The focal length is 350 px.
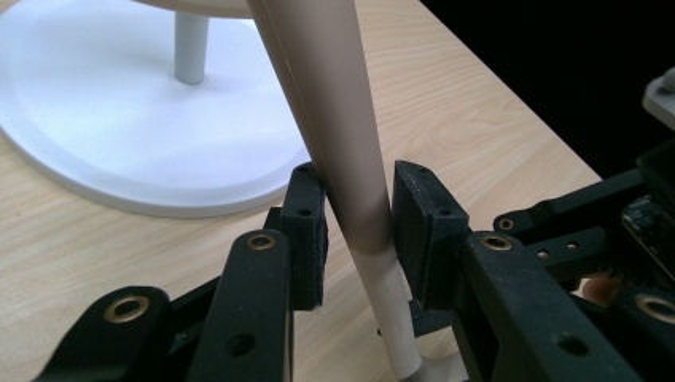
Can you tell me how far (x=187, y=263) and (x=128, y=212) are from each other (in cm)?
4.2

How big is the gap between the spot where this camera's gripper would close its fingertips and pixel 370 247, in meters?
0.013

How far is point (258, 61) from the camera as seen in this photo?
0.276 meters

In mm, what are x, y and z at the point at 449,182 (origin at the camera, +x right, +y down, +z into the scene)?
(100, -8, 307)

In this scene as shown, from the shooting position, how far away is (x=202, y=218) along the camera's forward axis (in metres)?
0.197

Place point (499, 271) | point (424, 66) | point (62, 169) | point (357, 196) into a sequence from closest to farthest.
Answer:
1. point (499, 271)
2. point (357, 196)
3. point (62, 169)
4. point (424, 66)

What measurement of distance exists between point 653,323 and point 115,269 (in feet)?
0.633

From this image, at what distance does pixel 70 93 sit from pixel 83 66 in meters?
0.024

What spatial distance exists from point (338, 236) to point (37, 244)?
0.511 ft

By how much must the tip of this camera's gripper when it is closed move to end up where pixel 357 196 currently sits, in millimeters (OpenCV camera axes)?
(-4, -6, -19)

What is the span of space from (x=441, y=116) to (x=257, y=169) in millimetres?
226

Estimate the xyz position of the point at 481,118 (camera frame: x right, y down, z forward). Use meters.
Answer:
(0.167, -0.084, 0.398)

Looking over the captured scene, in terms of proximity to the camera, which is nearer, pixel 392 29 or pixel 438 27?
pixel 392 29

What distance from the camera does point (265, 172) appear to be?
8.64 inches

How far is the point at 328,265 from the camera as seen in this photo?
0.214 m

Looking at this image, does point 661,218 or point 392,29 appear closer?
point 661,218

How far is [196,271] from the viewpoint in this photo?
0.590 feet

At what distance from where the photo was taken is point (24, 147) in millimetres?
170

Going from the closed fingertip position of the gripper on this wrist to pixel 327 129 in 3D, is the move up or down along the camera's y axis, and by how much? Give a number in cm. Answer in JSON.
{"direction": "up", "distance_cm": 2.2}

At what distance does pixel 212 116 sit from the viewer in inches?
8.94

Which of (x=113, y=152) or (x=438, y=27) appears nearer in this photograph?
(x=113, y=152)

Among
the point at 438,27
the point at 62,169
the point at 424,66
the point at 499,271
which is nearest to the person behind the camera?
the point at 499,271

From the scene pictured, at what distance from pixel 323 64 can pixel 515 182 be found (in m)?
0.335

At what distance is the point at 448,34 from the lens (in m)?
0.500

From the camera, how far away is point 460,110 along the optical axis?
387 mm

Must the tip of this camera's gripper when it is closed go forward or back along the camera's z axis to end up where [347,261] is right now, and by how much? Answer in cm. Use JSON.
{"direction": "forward", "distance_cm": 10.6}

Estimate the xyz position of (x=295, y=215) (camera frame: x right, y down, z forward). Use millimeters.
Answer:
(-10, 6, 81)
